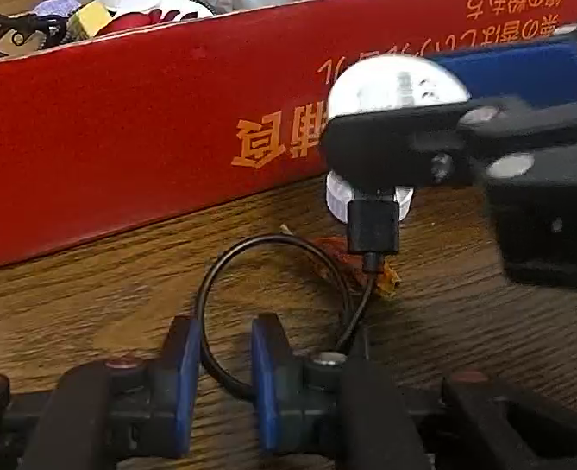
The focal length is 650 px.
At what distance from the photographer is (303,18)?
0.187m

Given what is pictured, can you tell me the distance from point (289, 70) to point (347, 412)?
13.2cm

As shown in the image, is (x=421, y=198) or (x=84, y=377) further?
(x=421, y=198)

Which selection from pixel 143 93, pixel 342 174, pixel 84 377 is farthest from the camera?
pixel 143 93

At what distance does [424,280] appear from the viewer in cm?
19.7

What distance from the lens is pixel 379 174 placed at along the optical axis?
14.6 cm

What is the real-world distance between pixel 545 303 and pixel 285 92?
0.106m

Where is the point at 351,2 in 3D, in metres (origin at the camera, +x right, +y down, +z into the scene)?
(0.021, -0.072, 0.191)

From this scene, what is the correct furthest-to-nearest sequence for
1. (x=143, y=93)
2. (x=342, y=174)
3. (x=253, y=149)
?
(x=253, y=149), (x=143, y=93), (x=342, y=174)

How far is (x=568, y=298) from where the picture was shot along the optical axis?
0.627 ft

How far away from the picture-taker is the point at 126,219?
0.669ft

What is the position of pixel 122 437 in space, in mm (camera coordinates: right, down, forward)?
(-25, 31, 93)

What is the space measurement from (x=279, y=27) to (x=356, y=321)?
8.8 cm

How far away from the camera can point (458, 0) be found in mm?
213

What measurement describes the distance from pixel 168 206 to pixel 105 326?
4.9 centimetres

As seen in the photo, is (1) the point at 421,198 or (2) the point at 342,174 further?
(1) the point at 421,198

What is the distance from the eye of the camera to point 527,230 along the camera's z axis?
0.304 ft

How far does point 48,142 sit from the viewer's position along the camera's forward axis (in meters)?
0.173

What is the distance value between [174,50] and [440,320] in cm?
10.9

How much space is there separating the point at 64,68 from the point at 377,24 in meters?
0.102

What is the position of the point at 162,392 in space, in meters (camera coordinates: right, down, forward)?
(-0.020, 0.025, 0.100)

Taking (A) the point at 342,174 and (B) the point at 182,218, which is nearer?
(A) the point at 342,174

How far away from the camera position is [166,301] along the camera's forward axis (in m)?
0.187
